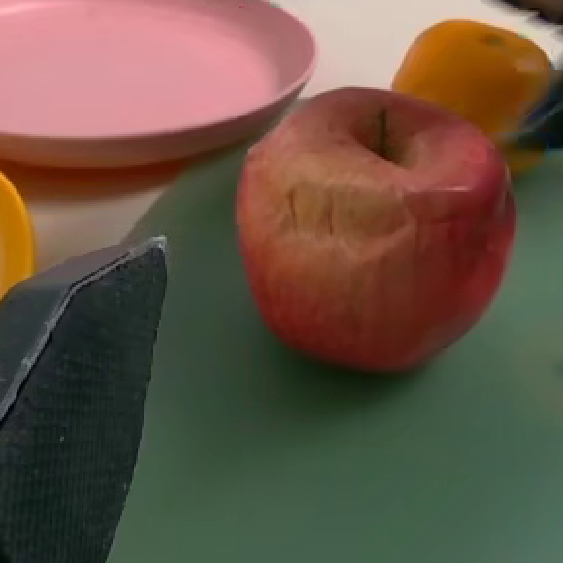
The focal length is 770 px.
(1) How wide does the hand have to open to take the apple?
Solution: 0.073 m
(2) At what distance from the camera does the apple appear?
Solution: 0.182 m
